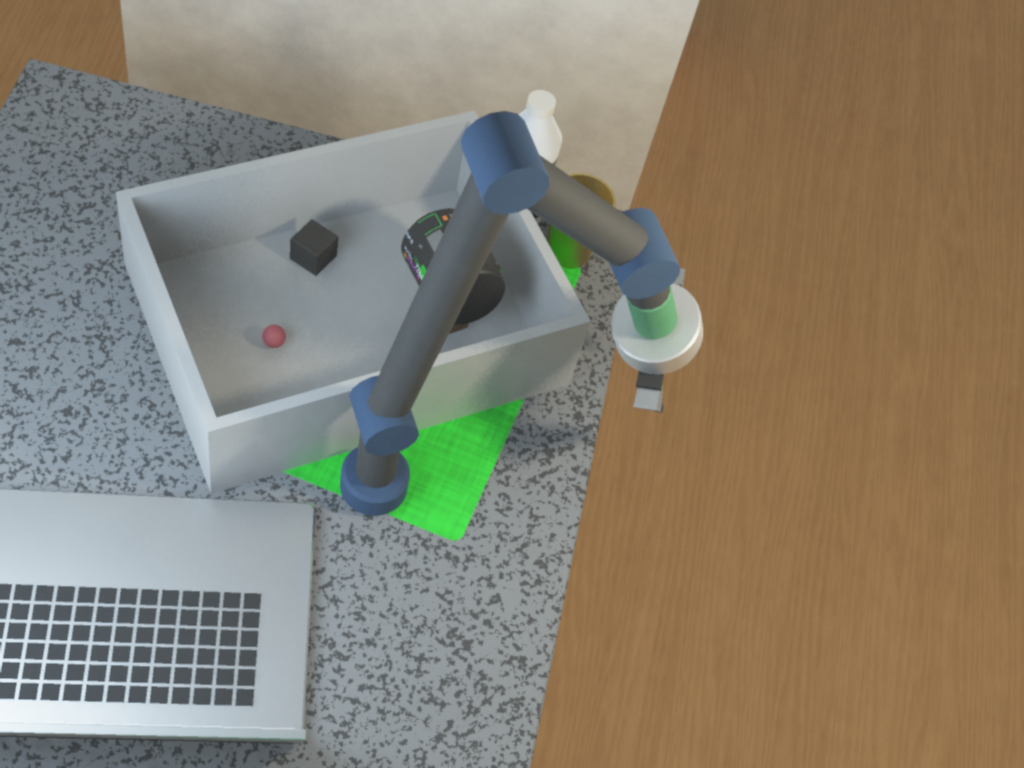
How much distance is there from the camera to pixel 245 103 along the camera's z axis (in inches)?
83.93

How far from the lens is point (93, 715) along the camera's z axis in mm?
1284

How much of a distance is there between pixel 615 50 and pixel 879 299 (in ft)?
2.94

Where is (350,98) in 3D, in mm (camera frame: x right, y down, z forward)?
(-232, -411, 2079)

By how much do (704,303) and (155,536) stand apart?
4.415ft

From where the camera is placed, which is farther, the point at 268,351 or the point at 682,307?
the point at 268,351

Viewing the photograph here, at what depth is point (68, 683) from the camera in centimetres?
129.7

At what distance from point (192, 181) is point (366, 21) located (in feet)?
1.83

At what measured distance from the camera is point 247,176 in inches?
59.59

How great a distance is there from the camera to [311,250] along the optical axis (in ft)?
5.13

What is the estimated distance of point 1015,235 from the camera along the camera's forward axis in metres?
2.71

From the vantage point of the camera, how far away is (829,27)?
295.1cm

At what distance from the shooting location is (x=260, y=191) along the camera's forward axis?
1.54 m

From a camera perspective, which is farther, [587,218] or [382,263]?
[382,263]

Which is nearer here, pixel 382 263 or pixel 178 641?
pixel 178 641

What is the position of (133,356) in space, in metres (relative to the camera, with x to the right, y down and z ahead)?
(-0.394, -0.029, 1.505)

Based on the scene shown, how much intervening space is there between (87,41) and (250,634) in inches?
64.23
